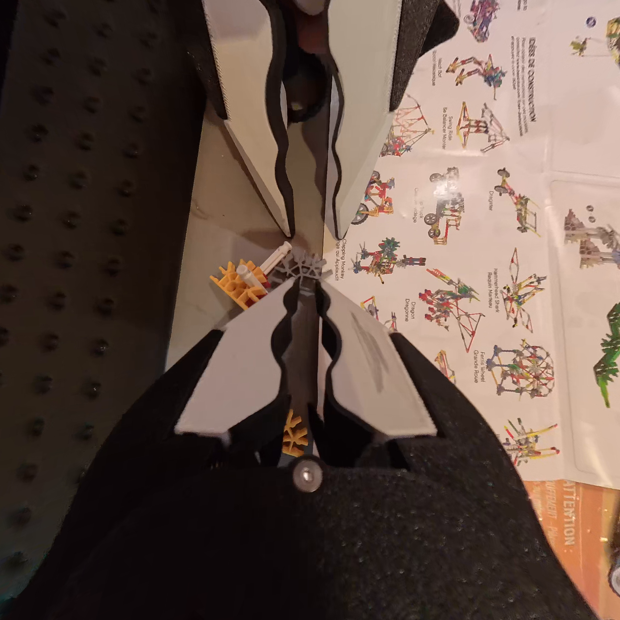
As for the spot at pixel x=15, y=462 and the spot at pixel x=479, y=28, the farther away is the spot at pixel x=479, y=28.
The spot at pixel x=542, y=331 is at a depth of 15.6 centimeters.
The nearer to the camera, of the spot at pixel x=493, y=416 and the spot at pixel x=383, y=428, is the spot at pixel x=383, y=428.
